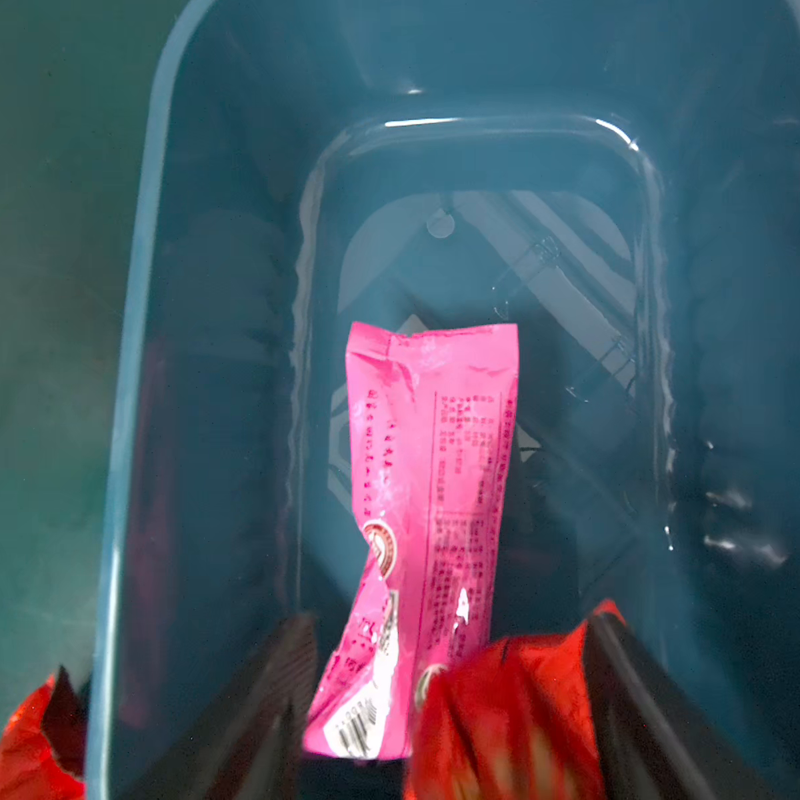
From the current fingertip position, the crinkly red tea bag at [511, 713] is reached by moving 15 mm right, 20 mm down and 1 mm forward.
